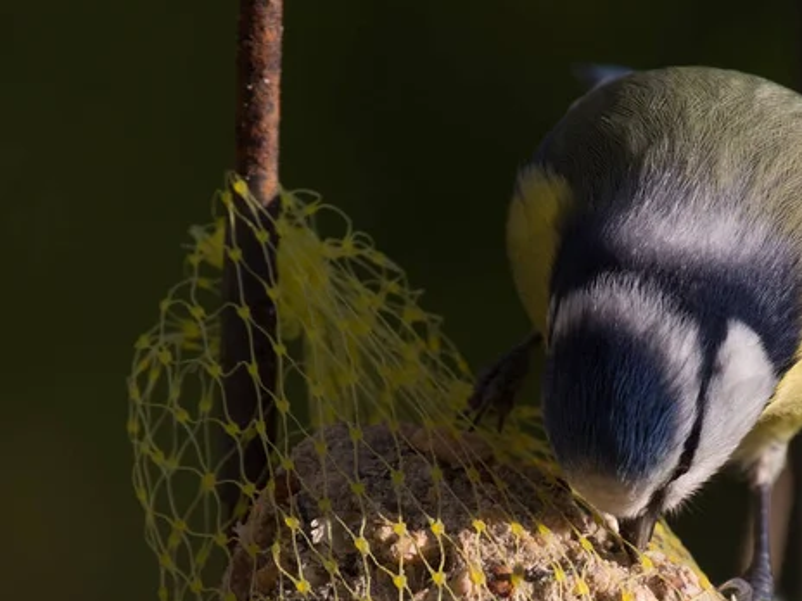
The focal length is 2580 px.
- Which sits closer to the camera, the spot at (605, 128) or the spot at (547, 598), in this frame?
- The spot at (547, 598).
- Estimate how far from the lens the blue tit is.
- About 32.1 cm.
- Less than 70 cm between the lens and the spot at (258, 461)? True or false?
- True.
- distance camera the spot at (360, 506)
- About 28.2 cm.
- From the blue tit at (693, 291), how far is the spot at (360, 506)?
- About 6.1 cm.
